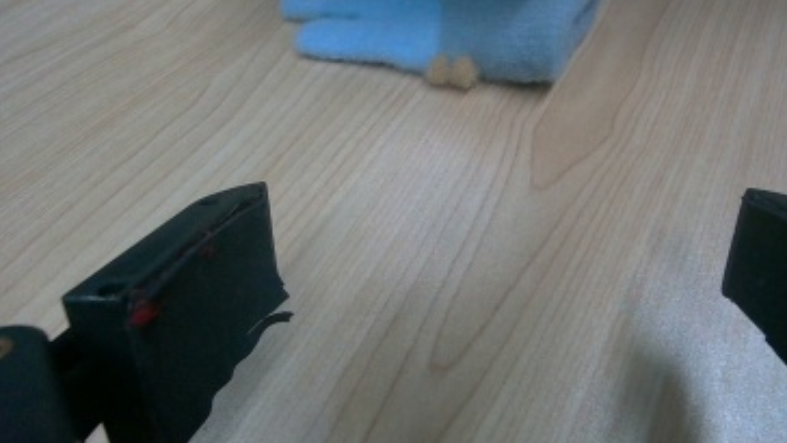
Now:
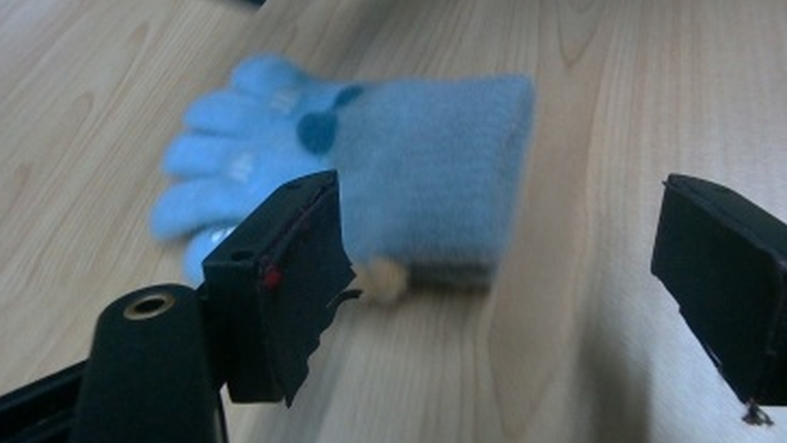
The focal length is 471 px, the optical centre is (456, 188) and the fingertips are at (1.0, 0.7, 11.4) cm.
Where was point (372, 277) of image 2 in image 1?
[453, 69]
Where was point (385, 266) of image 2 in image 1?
[465, 63]
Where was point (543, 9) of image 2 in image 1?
out of view
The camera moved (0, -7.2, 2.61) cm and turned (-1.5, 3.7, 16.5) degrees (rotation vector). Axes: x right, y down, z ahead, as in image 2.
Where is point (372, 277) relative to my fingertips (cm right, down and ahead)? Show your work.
Match in image 1: (453, 69)
Lens distortion: small
Without the rotation = (453, 69) rotated by (1.5, -3.7, -16.5) degrees = (387, 66)
Disparity in y = 66 - 277 = -211 px
Pixels from centre = 66 - 188 = -122 px
Depth = (focal length · move down - pixels from centre · move ahead) / disparity = (471 · (-7.2) - (-122) · 2.61) / (-211) = (-3391.2 - (-318.42)) / (-211) = -3072.78 / (-211) = 14.6 cm
Right of the camera = (x - centre x) · depth / focal length = (372 - 456) · 14.6 / 471 = -2.6 cm
Down from the camera = (y - centre y) · depth / focal length = (277 - 188) · 14.6 / 471 = 2.8 cm
From the fingertips = (right, down, depth) - fingertips = (-2.6, 2.8, 14.6) - (1.0, 0.7, 11.4) = (-3.6, 2.1, 3.2) cm
Is that point where the fingertips would close? no
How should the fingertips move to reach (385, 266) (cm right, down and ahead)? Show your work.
Match in image 1: (465, 63)
Lens distortion: small
Without the rotation = (465, 63) rotated by (1.5, -3.7, -16.5) degrees = (397, 56)
Disparity in y = 56 - 266 = -210 px
Pixels from centre = 56 - 188 = -132 px
Depth = (focal length · move down - pixels from centre · move ahead) / disparity = (471 · (-7.2) - (-132) · 2.61) / (-210) = (-3391.2 - (-344.52)) / (-210) = -3046.68 / (-210) = 14.5 cm
Right of the camera = (x - centre x) · depth / focal length = (385 - 456) · 14.5 / 471 = -2.2 cm
Down from the camera = (y - centre y) · depth / focal length = (266 - 188) · 14.5 / 471 = 2.4 cm
From the fingertips = (right, down, depth) - fingertips = (-2.2, 2.4, 14.5) - (1.0, 0.7, 11.4) = (-3.2, 1.7, 3.1) cm
Is that point where the fingertips would close? no
